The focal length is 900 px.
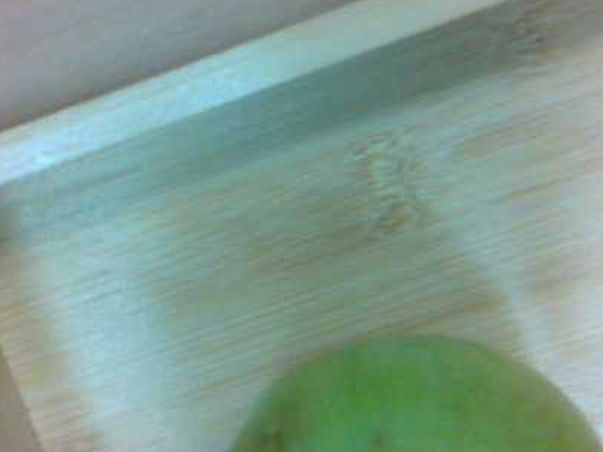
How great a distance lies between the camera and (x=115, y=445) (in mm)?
199

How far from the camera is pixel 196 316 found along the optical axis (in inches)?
7.62

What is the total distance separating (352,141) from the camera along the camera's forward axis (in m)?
0.186

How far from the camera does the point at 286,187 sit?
18.8cm

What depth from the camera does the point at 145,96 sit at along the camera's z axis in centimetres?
14.9

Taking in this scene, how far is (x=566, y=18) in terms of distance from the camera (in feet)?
0.594

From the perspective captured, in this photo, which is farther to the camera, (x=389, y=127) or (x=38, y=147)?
(x=389, y=127)

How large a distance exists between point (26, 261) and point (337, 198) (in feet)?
0.220

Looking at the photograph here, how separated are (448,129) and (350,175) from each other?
0.86 inches

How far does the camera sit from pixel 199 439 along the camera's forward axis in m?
0.199

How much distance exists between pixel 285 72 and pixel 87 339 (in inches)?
3.15

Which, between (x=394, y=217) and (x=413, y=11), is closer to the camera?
(x=413, y=11)

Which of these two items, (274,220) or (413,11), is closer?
(413,11)

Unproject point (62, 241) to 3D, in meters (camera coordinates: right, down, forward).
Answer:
(-0.050, 0.003, 0.189)

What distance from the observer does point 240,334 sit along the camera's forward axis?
0.195m

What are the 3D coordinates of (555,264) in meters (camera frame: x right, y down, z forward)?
(0.053, 0.008, 0.193)

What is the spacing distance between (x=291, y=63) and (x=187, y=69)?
0.056ft

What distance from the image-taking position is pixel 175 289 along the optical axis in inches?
7.56

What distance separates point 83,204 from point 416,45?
2.99 inches

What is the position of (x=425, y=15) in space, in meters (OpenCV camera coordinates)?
(0.020, -0.034, 0.146)

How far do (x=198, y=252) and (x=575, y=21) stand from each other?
0.292 ft
